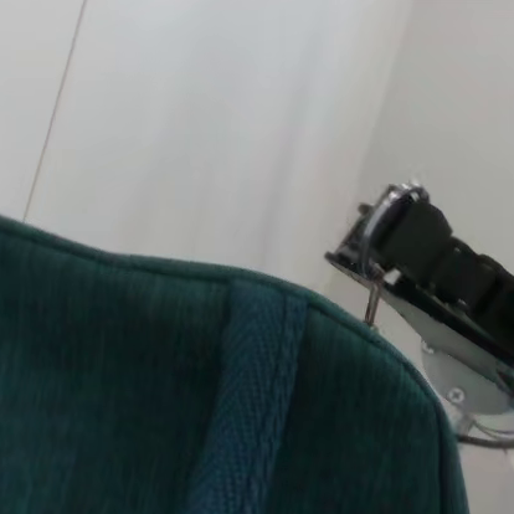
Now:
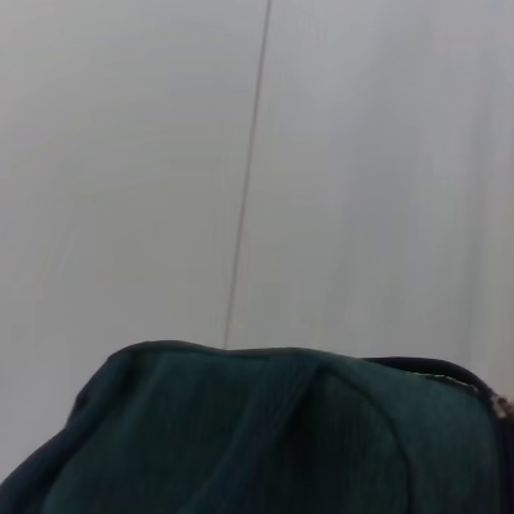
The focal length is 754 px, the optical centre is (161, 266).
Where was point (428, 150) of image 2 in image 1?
[250, 94]
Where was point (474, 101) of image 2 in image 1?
[301, 57]
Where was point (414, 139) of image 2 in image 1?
[238, 80]
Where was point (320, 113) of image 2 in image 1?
[153, 29]
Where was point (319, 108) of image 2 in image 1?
[152, 24]
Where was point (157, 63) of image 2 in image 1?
out of view
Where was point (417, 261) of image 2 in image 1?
[222, 199]
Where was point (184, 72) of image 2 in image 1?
out of view
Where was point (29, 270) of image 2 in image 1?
out of view
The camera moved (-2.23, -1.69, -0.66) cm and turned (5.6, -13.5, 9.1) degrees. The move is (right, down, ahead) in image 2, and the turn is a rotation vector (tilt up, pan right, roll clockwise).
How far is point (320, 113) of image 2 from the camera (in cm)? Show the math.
Match in image 1: (153, 29)
Lens distortion: small
With the camera's turn undone = (153, 29) rotated by (-5.6, 13.5, -9.1) degrees = (299, 94)
Disparity in x = 299 - 320 = -21 px
Pixels from centre = 299 - 161 = 138 px
Depth = (focal length · move right - pixels from centre · move ahead) / disparity = (754 · (-2.23) - 138 · (-0.66)) / (-21) = (-1681.42 - (-91.08)) / (-21) = -1590.34 / (-21) = 75.7 cm
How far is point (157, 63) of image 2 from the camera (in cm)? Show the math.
Match in image 1: out of view, so can't triangulate
Estimated depth ≈ 57.1 cm
